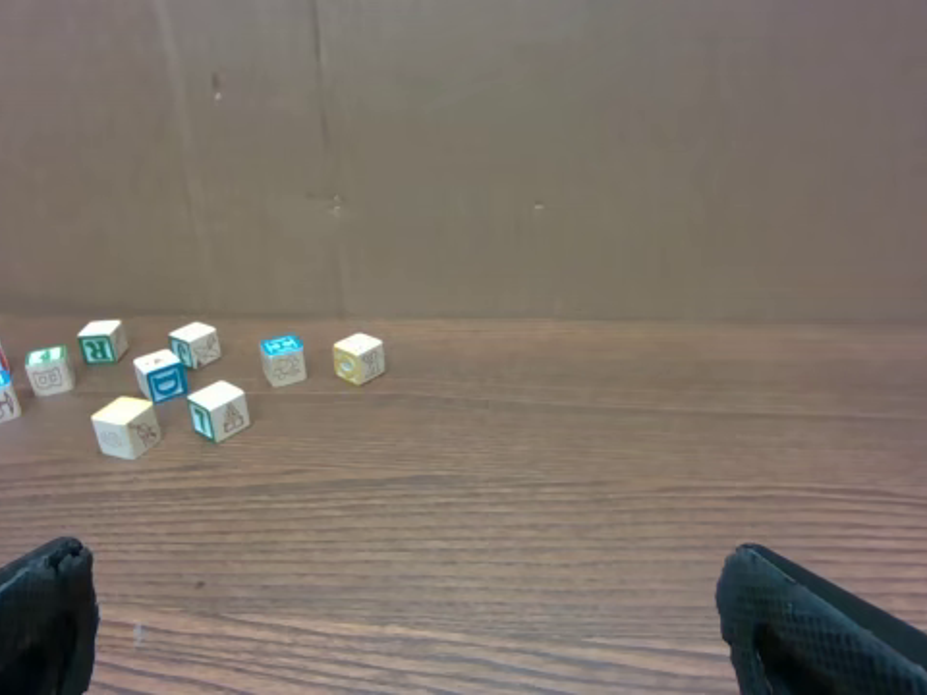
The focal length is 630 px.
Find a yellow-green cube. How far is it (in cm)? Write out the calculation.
Position in the image: (126, 425)
Endpoints: (97, 443), (156, 413)
Span in the image = √((156 - 97)² + (443 - 413)²) = 66 px
Actual span ≈ 4.4 cm
Distance = focal length × actual span / span in the image = 630 × 4.4 / 66 = 42.0 cm
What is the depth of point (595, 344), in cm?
57.7
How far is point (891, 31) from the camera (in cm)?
49.2
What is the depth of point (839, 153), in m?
0.533
